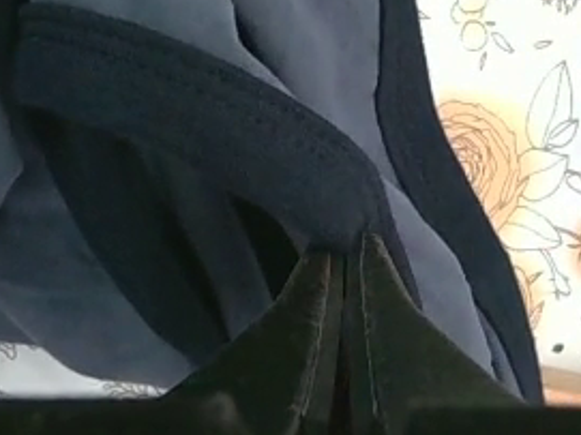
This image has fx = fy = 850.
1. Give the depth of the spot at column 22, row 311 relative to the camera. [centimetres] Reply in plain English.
In this image, the depth of the spot at column 22, row 311 is roughly 18 centimetres.
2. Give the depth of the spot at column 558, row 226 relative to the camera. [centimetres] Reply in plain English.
In this image, the depth of the spot at column 558, row 226 is roughly 24 centimetres.
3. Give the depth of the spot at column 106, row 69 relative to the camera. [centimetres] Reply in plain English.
In this image, the depth of the spot at column 106, row 69 is roughly 13 centimetres.
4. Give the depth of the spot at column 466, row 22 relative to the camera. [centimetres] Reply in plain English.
In this image, the depth of the spot at column 466, row 22 is roughly 22 centimetres.
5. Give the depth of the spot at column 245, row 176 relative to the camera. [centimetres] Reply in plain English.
In this image, the depth of the spot at column 245, row 176 is roughly 13 centimetres.
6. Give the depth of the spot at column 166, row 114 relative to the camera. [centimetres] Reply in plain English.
In this image, the depth of the spot at column 166, row 114 is roughly 13 centimetres.
